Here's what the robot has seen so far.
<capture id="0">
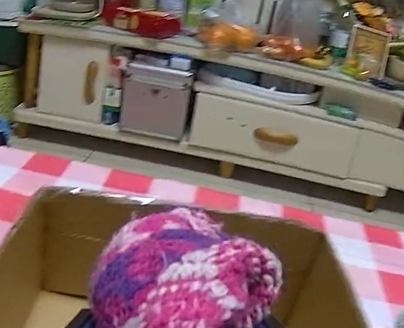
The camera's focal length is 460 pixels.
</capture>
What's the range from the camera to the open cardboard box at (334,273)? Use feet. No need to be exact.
1 foot
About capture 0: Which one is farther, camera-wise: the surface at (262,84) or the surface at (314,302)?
the surface at (262,84)
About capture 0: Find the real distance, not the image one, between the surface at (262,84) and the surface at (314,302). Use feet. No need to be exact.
4 feet
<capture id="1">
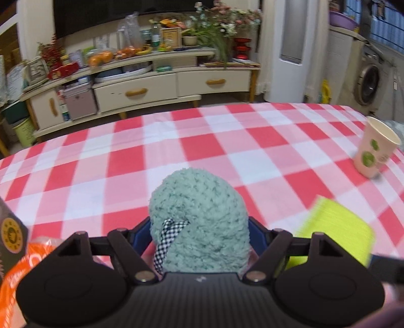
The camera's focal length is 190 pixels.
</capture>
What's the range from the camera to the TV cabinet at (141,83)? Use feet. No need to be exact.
3 feet
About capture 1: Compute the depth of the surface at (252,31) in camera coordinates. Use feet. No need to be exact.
3 feet
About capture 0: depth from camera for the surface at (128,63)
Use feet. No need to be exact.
4 feet
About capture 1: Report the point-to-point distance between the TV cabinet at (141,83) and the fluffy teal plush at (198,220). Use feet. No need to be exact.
4 feet
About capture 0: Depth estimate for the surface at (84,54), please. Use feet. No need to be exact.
4 feet
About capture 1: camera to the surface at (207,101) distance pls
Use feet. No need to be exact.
4 feet
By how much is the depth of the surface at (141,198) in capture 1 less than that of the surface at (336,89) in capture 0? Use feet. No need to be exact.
4 feet
